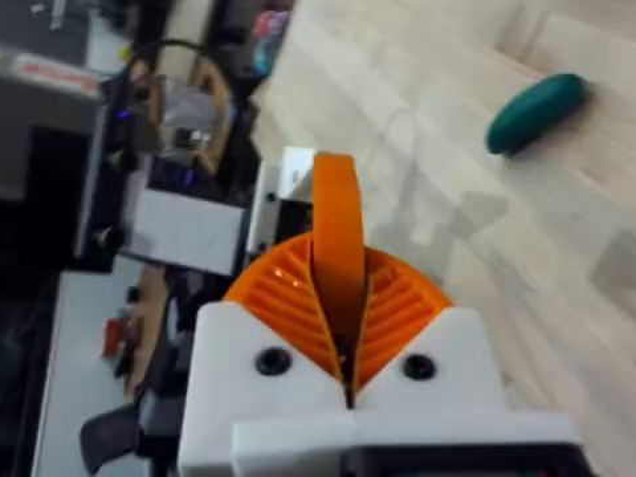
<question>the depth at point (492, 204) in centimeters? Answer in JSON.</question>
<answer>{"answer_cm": 41.8}</answer>
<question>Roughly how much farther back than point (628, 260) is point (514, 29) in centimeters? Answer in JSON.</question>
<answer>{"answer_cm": 11.4}</answer>
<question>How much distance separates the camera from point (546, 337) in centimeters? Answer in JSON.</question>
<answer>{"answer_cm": 35.5}</answer>
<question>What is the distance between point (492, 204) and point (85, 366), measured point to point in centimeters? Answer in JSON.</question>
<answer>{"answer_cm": 239.4}</answer>
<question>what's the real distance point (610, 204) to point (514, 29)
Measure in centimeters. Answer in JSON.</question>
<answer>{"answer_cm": 19.3}</answer>
